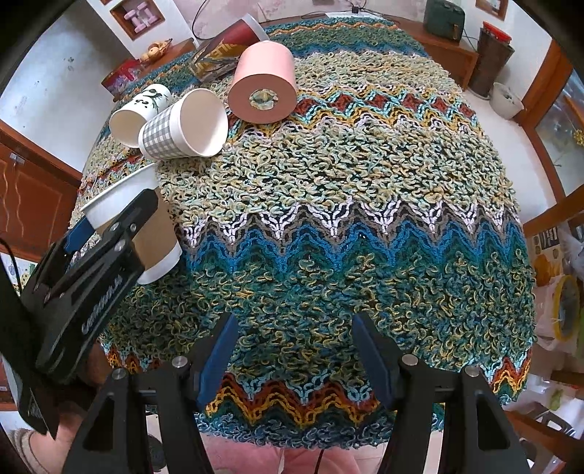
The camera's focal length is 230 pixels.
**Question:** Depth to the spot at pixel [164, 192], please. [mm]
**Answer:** Looks like 208 mm.

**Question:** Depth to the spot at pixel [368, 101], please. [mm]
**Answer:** Looks like 186 mm.

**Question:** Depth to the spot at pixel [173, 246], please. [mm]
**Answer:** Looks like 163 mm.

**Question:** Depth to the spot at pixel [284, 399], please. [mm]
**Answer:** Looks like 149 mm.

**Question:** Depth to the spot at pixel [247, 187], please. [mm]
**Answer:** Looks like 186 mm.

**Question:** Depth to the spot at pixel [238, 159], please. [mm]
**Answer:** Looks like 195 mm.

